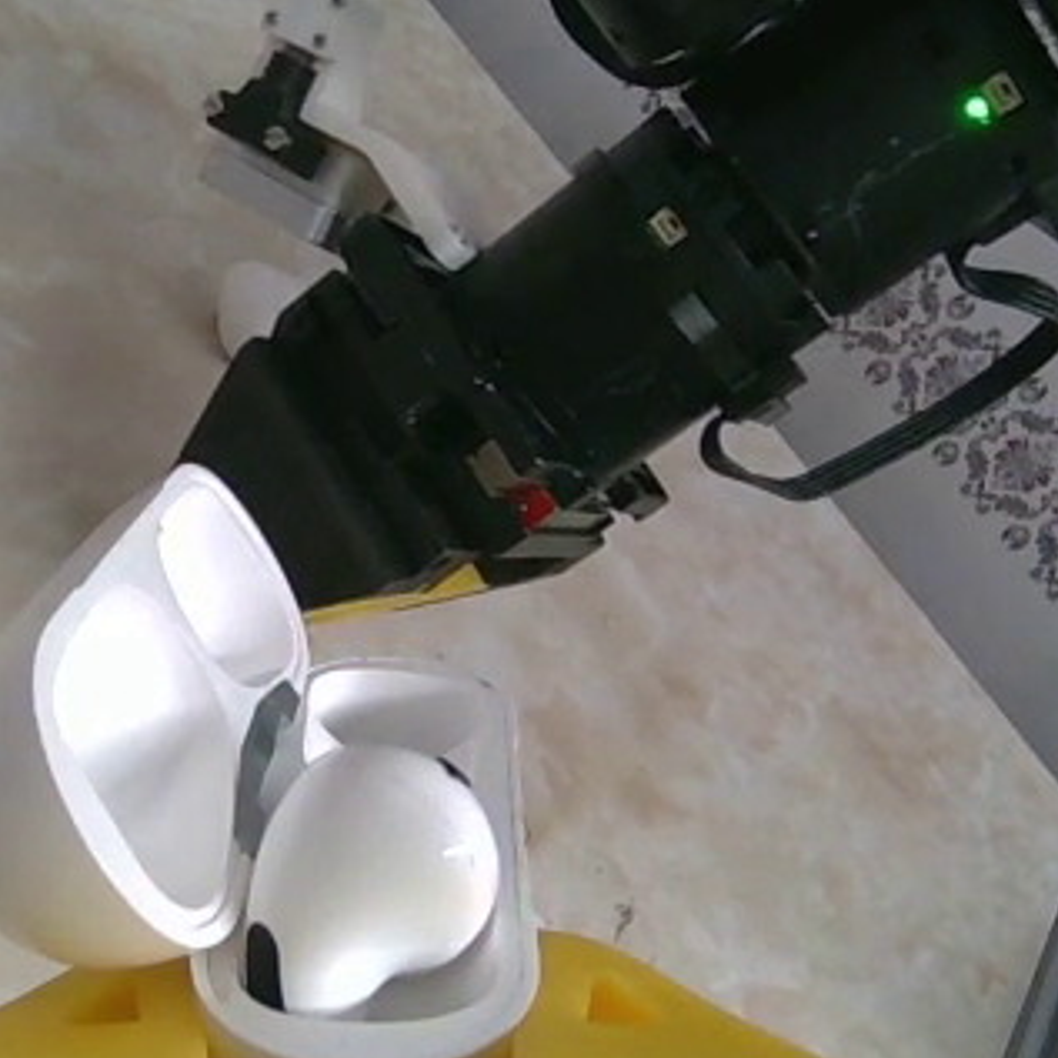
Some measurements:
For the earbud, the width is 1.5 centimetres.
The z-distance from the camera to the lid at pixel (88, 779) is 7.2 centimetres.
The Euclidean distance from the lid at pixel (88, 779) to the earbud at pixel (378, 862) measures 1.9 centimetres.
Measured from the camera, the earbud is 7.9 centimetres away.
